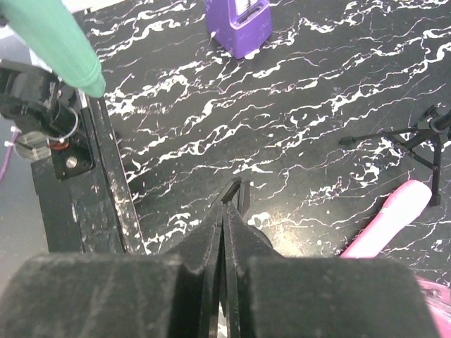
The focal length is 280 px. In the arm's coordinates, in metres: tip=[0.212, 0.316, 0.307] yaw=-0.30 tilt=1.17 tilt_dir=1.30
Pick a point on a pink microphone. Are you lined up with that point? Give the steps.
Pink microphone: at (409, 200)
Going straight down, the gripper lands at: (240, 242)
Error right in the picture: about 0.239 m
Error up in the picture: about 0.052 m
Picture right, in the arm's axes = (cos(yaw), sin(yaw)) = (cos(-0.30), sin(-0.30)) = (0.955, -0.296)
Picture up, in the arm's axes = (-sin(yaw), cos(yaw)) = (0.296, 0.955)
Move = error right * picture right + error up * picture up = 0.239 * (0.955, -0.296) + 0.052 * (0.296, 0.955) = (0.244, -0.021) m
New position = tip + move = (0.212, 0.316) + (0.244, -0.021) = (0.456, 0.295) m
Length of the move = sqrt(0.244^2 + (-0.021)^2) = 0.245 m
Lined up (within 0.02 m)? 0.245 >= 0.02, so no
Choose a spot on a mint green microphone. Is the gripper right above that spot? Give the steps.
Mint green microphone: at (44, 24)
Going straight down, the gripper lands at: (240, 242)
Error right in the picture: about -0.093 m
Error up in the picture: about 0.094 m
Picture right, in the arm's axes = (cos(yaw), sin(yaw)) = (cos(-0.30), sin(-0.30)) = (0.955, -0.296)
Picture up, in the arm's axes = (-sin(yaw), cos(yaw)) = (0.296, 0.955)
Move = error right * picture right + error up * picture up = -0.093 * (0.955, -0.296) + 0.094 * (0.296, 0.955) = (-0.061, 0.117) m
New position = tip + move = (0.212, 0.316) + (-0.061, 0.117) = (0.151, 0.433) m
Length of the move = sqrt((-0.061)^2 + 0.117^2) = 0.132 m
Lined up (within 0.02 m)? 0.132 >= 0.02, so no
